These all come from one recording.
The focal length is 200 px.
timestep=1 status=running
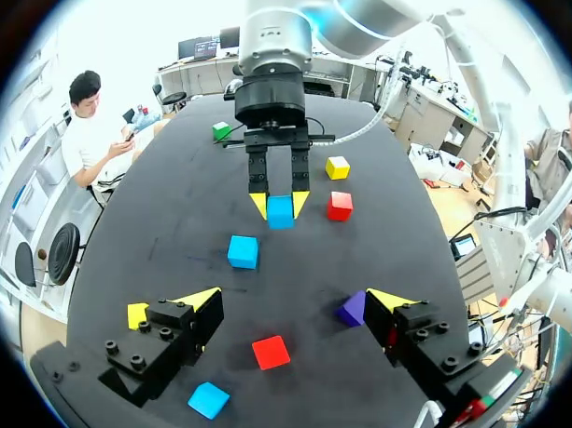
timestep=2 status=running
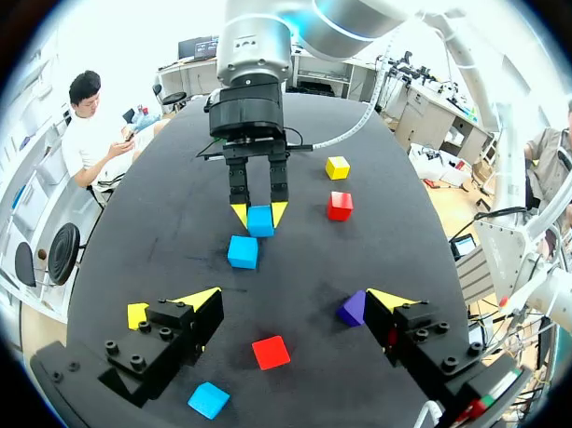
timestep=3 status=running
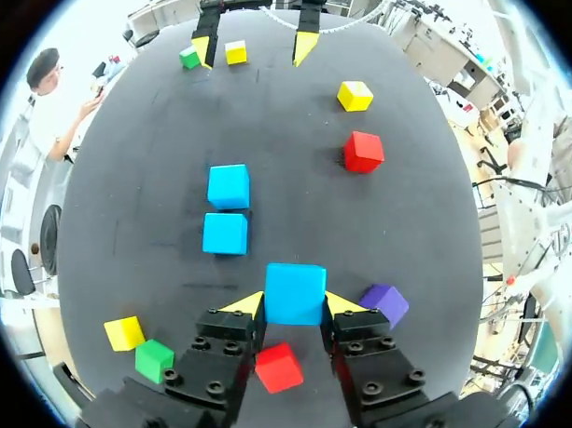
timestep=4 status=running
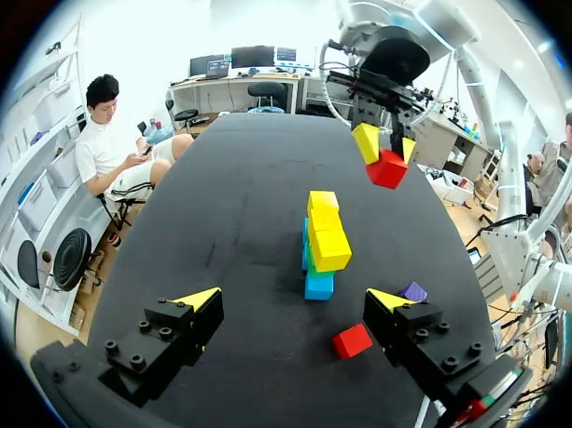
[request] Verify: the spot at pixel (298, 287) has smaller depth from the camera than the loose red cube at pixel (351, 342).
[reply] no
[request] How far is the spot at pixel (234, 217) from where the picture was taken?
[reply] 318 millimeters
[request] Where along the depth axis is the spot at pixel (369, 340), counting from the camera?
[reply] 166 millimeters
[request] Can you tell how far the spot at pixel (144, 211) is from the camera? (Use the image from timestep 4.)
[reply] 316 millimeters
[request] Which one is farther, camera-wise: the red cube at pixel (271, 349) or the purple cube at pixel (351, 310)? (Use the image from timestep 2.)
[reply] the purple cube
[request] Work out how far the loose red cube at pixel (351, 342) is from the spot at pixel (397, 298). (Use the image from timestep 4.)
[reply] 128 millimeters
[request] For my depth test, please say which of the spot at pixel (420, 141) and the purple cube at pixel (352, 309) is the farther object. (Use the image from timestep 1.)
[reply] the spot at pixel (420, 141)
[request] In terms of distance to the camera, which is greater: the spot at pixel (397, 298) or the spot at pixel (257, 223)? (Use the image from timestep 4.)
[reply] the spot at pixel (257, 223)
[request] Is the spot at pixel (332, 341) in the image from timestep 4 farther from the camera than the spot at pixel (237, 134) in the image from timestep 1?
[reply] no
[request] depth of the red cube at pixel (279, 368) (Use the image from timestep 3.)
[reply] 116 millimeters
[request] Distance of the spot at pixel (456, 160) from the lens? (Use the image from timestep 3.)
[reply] 217 millimeters
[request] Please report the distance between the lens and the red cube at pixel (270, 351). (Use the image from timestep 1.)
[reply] 154 millimeters
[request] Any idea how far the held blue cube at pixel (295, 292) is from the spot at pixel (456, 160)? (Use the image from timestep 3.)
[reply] 322 millimeters
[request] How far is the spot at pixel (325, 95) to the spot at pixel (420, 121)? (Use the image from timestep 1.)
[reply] 1275 millimeters
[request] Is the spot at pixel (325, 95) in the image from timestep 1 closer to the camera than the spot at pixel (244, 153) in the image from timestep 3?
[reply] no
